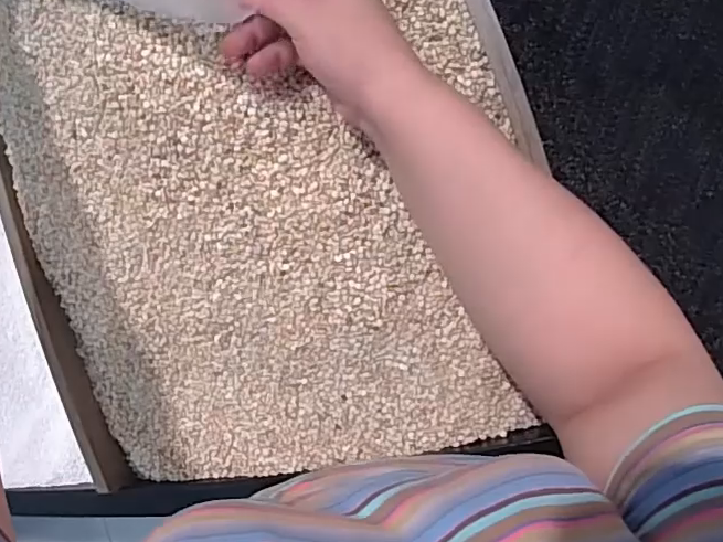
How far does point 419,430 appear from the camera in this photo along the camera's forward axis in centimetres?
48.2

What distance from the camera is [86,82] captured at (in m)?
0.43

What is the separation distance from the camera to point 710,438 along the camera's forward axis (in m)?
0.27

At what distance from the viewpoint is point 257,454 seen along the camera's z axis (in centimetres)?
52.1

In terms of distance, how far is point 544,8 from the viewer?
0.40 m

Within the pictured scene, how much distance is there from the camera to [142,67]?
0.41 meters

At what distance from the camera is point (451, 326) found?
0.46 metres

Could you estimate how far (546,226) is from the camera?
33.6cm

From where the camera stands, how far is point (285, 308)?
1.583ft
